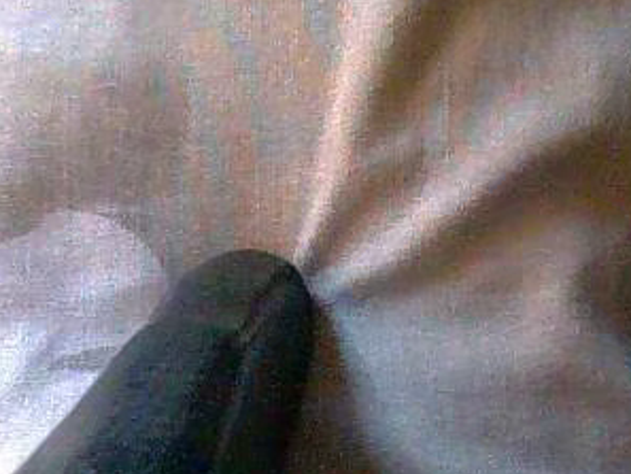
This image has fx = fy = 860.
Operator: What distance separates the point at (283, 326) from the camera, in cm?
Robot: Roughly 8.8 centimeters.
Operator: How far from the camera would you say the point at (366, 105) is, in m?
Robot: 0.096 meters or so.
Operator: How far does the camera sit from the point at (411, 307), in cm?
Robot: Its depth is about 9.6 centimeters.
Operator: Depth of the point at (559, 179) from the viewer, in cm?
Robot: About 9.4 centimeters.
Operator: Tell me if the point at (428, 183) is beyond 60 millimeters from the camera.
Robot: Yes
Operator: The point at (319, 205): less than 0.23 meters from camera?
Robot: Yes
